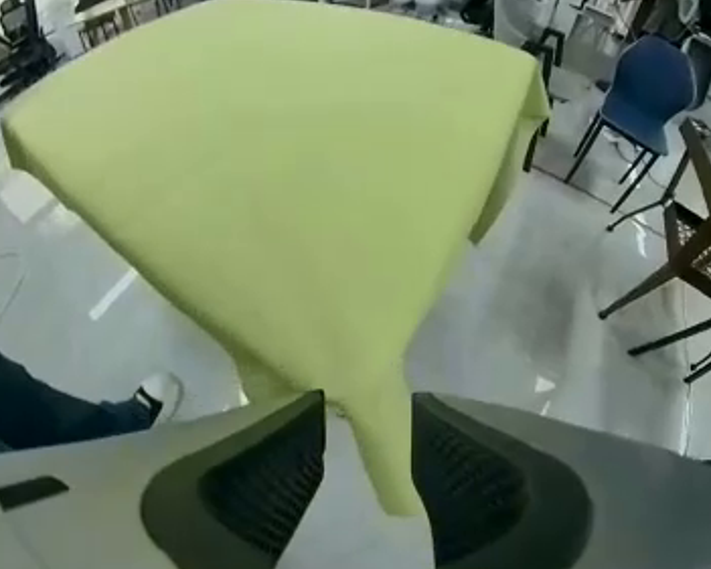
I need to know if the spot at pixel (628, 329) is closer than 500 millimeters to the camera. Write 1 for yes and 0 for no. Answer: 0
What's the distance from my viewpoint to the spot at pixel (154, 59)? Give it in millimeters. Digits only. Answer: 437
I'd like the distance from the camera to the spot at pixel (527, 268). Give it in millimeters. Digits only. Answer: 1410
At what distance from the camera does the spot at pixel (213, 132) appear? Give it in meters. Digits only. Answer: 0.315
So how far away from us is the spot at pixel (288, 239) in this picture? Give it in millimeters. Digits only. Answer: 246
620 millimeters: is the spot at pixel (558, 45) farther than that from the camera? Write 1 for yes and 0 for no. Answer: 1
